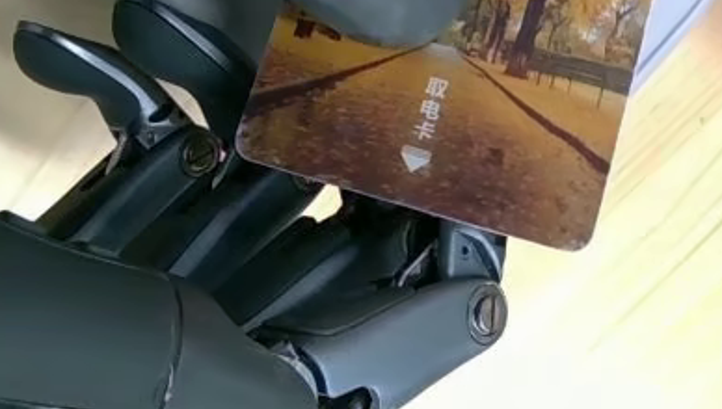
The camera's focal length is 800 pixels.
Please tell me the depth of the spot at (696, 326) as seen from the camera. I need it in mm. About 289 mm from the camera.
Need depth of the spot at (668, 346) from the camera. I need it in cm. Depth: 29.0 cm.
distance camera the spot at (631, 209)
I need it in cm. Approximately 25.0 cm.
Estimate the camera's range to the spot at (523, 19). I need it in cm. It's about 12.5 cm away.
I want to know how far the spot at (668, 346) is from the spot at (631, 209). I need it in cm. The distance is about 6.9 cm.
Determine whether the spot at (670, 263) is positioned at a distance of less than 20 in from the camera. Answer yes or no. yes
